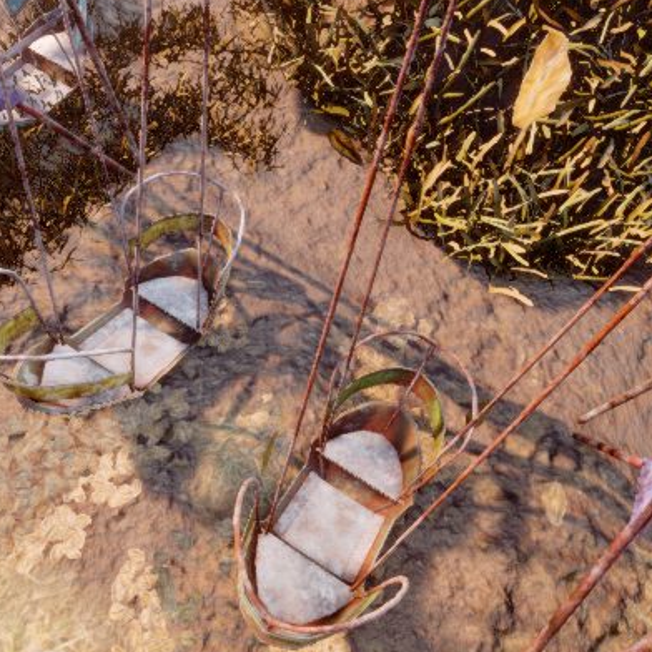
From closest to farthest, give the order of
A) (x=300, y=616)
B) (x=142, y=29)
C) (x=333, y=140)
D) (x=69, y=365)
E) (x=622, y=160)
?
(x=333, y=140) < (x=300, y=616) < (x=69, y=365) < (x=622, y=160) < (x=142, y=29)

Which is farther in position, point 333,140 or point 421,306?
point 421,306

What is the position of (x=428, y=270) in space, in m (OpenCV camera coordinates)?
(1.30, -0.71, 6.60)

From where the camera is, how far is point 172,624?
4.15 metres

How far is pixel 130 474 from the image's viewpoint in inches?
193

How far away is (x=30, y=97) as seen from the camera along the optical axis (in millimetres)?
6869

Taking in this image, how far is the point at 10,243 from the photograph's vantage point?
583cm

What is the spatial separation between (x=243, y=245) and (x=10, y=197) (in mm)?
2663

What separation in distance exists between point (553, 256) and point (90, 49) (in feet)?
19.0

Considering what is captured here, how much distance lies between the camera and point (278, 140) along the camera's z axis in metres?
7.65

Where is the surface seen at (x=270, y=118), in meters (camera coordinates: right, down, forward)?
(-0.77, -2.95, 7.60)

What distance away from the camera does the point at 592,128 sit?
6694mm

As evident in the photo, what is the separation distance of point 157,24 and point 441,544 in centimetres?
921

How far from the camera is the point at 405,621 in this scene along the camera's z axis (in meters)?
4.52

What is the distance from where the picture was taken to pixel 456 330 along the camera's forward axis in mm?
6209

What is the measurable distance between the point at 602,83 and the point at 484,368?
4069mm

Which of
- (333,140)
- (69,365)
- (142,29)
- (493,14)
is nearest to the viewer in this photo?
(333,140)

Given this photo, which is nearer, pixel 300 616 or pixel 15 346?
pixel 300 616

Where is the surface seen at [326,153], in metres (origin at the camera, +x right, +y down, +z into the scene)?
(0.03, -2.49, 7.65)

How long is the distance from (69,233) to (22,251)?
62 centimetres

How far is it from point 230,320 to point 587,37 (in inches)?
238

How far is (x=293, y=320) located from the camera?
5983 mm
